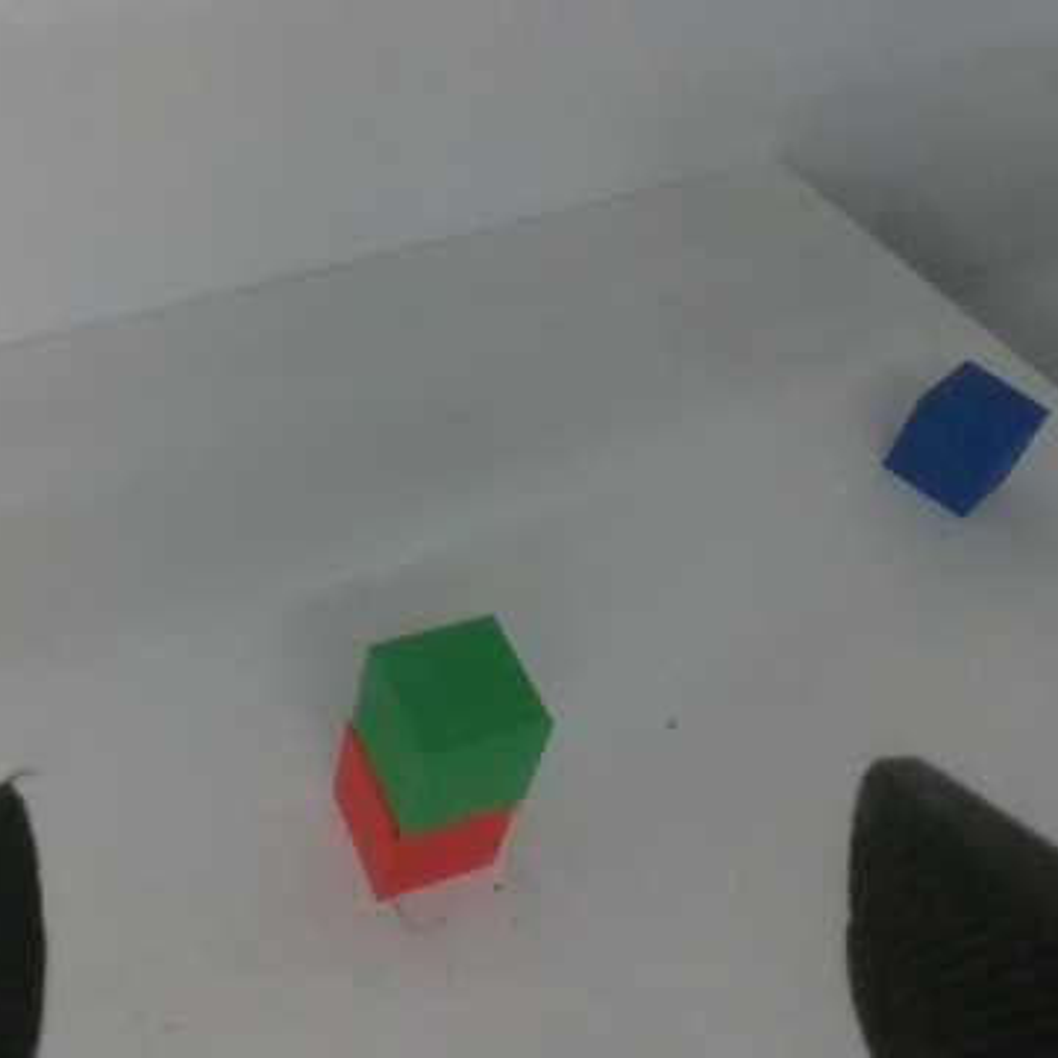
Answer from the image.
The breadth of the blue cube at (x=971, y=427) is about 5 cm.
The estimated distance from the green cube at (x=448, y=709) to the blue cube at (x=971, y=427) is 36 cm.
The blue cube at (x=971, y=427) has a depth from the camera of 66 cm.
The z-distance from the camera to the green cube at (x=448, y=709) is 45 cm.
From the image, the width of the green cube at (x=448, y=709) is estimated at 7 cm.
